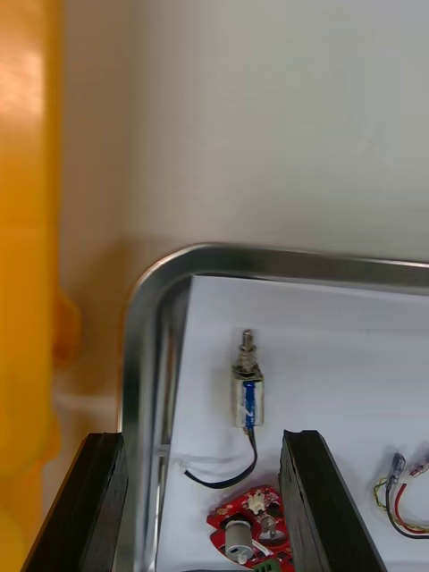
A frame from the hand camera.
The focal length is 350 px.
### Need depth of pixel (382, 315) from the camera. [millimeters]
Approximately 191 mm.

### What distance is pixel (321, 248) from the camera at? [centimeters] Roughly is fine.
The depth is 18 cm.

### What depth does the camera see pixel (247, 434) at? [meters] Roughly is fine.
The depth is 0.19 m.

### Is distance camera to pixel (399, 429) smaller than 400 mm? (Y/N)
Y

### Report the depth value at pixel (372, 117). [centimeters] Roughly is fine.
Somewhere near 16 cm.

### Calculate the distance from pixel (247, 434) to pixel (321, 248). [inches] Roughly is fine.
My estimate is 4 in.

